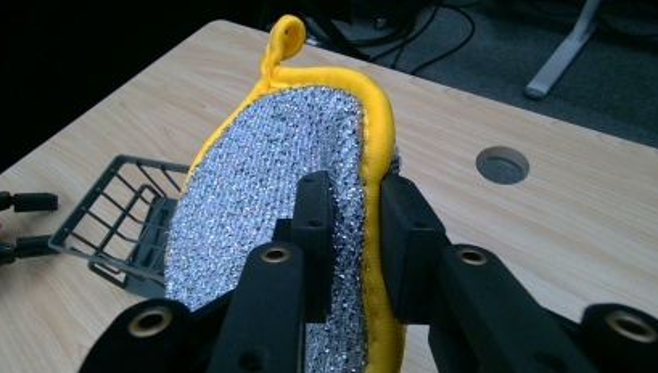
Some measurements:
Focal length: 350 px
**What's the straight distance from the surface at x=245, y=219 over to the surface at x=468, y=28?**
174.0 centimetres

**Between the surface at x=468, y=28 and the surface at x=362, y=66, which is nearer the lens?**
It's the surface at x=362, y=66.

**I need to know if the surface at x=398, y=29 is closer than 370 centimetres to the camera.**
yes

